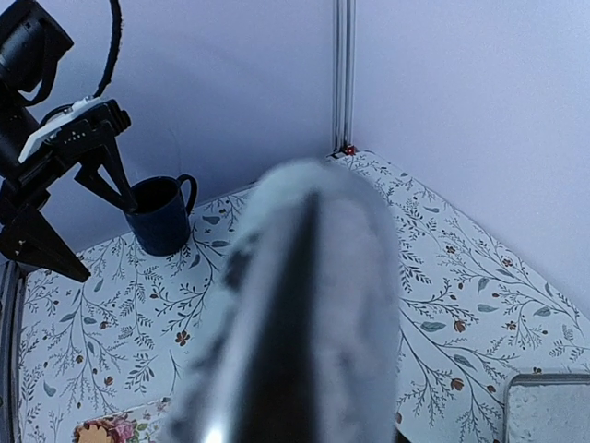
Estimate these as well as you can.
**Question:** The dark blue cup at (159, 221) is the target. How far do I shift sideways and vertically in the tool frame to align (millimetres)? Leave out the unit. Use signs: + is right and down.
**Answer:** [-179, 79]

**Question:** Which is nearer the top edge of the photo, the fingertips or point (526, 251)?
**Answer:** point (526, 251)

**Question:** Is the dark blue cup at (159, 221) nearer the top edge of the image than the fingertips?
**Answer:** yes

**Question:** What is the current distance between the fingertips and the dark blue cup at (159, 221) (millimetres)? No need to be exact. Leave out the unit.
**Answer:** 346

